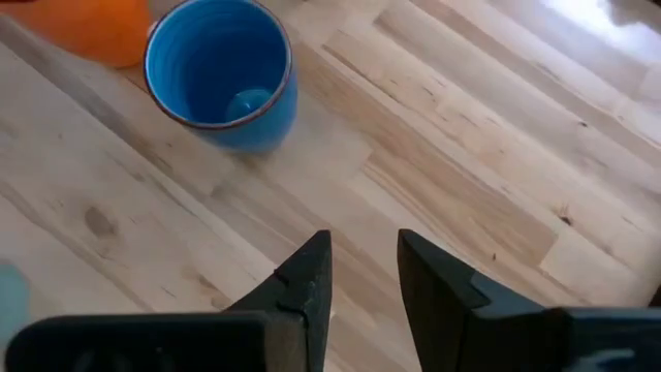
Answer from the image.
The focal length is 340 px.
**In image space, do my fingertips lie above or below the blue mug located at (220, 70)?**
Below.

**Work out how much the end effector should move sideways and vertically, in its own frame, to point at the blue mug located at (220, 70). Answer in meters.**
0.099 meters to the left, 0.049 meters up.

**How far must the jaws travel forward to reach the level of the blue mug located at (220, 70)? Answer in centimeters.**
About 17.4 centimeters.

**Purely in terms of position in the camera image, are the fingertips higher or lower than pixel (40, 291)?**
Higher.

